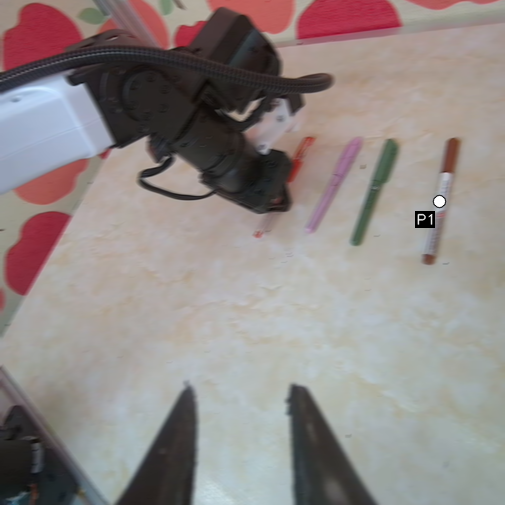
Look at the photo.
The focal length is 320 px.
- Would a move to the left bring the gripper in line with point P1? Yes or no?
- no
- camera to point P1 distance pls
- That's 13.8 inches.
